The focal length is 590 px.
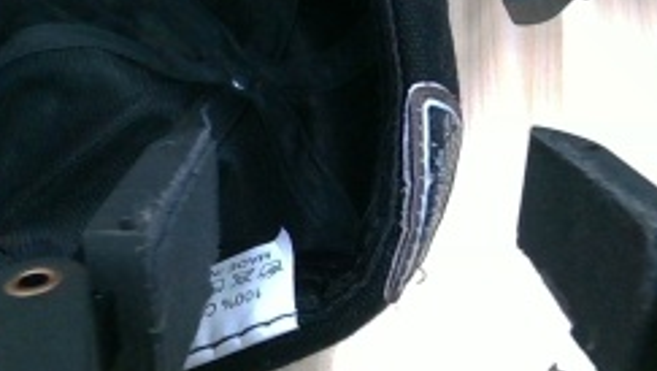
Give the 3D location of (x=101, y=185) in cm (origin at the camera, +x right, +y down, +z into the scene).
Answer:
(-6.9, 0.0, 17.9)

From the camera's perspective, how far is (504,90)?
219mm

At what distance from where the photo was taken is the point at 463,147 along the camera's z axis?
209mm

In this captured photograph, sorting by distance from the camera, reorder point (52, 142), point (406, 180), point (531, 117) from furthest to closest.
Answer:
1. point (531, 117)
2. point (52, 142)
3. point (406, 180)

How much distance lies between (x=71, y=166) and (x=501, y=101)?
0.151 m

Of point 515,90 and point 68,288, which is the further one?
point 515,90

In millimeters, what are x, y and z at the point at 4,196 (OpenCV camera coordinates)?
(-100, 3, 180)

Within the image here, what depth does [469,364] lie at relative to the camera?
0.598 ft

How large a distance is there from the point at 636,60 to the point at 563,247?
0.571 feet

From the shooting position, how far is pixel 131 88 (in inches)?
7.18

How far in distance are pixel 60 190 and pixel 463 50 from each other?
15.2 cm

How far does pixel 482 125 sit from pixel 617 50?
70 millimetres

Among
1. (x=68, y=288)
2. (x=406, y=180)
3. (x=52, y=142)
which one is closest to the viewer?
(x=68, y=288)

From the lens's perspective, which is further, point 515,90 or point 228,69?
point 515,90

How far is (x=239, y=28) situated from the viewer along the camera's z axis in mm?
194

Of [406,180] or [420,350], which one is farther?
[420,350]

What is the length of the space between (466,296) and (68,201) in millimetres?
127

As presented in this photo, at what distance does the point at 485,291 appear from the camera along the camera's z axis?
19.1 cm

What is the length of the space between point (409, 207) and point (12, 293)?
0.056 m

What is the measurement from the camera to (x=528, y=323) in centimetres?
18.8

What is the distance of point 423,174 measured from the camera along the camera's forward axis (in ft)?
0.304

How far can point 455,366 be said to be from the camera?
182 mm

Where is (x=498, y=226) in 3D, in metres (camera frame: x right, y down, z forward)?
(0.057, 0.013, 0.199)
